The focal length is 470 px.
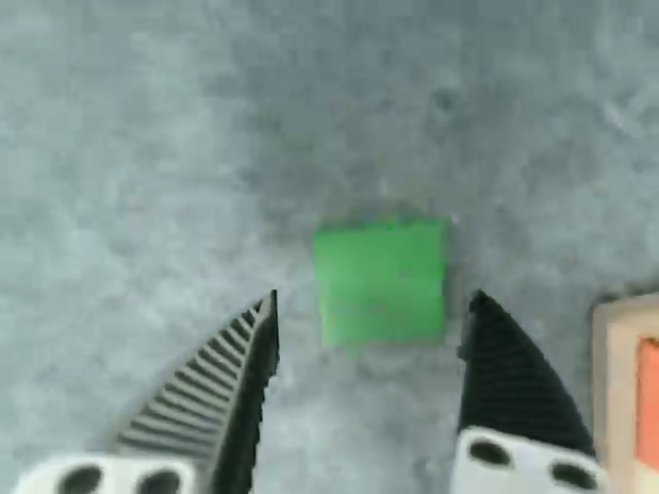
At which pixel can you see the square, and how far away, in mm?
(381,258), 143 mm

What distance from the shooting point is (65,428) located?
0.576ft

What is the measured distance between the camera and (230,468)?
7.9 centimetres

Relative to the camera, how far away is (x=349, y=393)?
16.5 cm

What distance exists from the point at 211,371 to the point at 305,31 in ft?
0.30

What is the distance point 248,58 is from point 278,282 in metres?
0.07

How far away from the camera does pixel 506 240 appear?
15.1 cm

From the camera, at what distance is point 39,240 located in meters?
0.15

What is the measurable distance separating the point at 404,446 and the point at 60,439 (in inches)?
5.07

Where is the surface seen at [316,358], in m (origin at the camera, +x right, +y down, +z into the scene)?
(-0.001, 0.041, 0.162)

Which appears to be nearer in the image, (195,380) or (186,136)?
(195,380)

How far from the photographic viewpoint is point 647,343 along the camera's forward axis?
0.467 ft

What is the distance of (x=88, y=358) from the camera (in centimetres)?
16.7

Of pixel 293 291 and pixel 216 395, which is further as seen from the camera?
pixel 293 291

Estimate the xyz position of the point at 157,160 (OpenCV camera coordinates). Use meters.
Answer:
(-0.050, -0.025, 0.145)

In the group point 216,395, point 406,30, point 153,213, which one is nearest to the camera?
point 216,395

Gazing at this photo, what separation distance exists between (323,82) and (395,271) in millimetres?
60

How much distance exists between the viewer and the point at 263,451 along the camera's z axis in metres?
0.17
